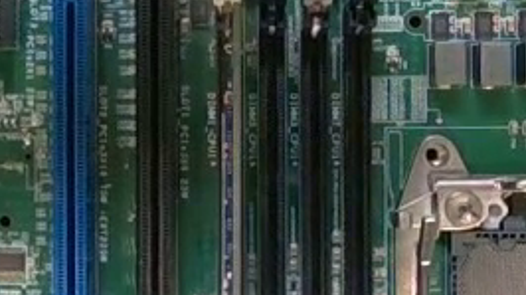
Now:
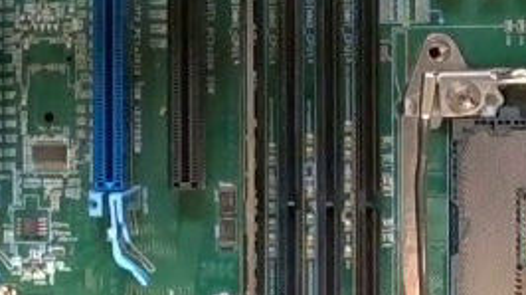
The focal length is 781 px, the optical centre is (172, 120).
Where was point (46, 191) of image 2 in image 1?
out of view
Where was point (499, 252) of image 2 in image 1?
out of view
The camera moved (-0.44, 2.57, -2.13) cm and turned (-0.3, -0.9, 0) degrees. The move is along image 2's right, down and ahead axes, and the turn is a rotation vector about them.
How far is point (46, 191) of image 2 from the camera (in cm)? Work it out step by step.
In image 1: out of view, so can't triangulate
Estimated depth ≈ 22.2 cm
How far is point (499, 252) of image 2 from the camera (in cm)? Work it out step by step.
In image 1: out of view, so can't triangulate
Estimated depth ≈ 20.5 cm
